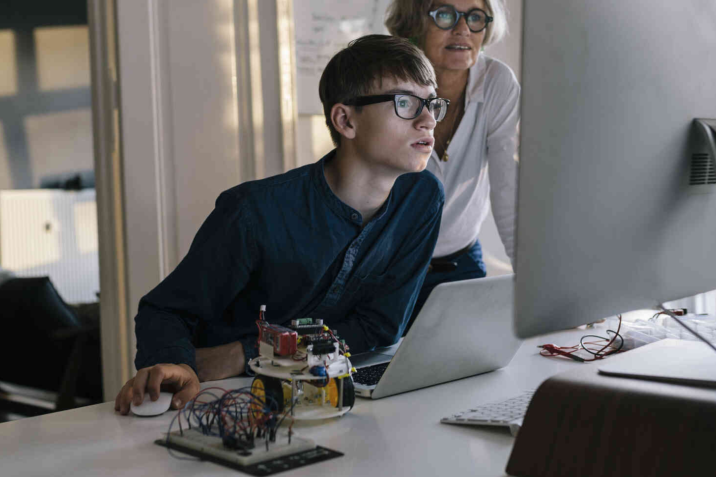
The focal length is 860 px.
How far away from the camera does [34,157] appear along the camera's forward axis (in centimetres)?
637

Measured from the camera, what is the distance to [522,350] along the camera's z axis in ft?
4.73

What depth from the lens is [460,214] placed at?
2.08 metres

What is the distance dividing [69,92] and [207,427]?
241 inches

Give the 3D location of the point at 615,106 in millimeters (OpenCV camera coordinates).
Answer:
(242, -124, 801)

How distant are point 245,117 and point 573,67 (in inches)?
78.8

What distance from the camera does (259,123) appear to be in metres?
2.69

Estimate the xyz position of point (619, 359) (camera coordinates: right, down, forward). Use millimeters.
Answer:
(292, 134, 966)

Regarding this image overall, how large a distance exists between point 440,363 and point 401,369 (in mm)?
73

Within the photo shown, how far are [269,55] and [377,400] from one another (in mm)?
1792

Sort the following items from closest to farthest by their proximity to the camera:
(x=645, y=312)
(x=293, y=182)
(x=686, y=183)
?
(x=686, y=183)
(x=293, y=182)
(x=645, y=312)

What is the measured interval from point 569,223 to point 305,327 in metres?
0.42

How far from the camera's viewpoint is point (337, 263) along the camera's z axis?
1467 mm

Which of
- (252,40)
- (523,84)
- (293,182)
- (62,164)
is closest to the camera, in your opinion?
(523,84)

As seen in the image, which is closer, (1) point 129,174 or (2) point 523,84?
(2) point 523,84

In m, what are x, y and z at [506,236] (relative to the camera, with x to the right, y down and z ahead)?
(0.36, -0.01, 2.10)

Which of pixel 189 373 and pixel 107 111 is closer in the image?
pixel 189 373

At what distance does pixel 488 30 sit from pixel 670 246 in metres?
1.33

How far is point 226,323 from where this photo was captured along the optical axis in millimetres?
1476

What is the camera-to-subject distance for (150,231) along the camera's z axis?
2.49 metres

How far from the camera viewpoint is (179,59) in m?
2.51

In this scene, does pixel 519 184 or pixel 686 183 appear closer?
pixel 519 184

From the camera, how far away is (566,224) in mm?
774
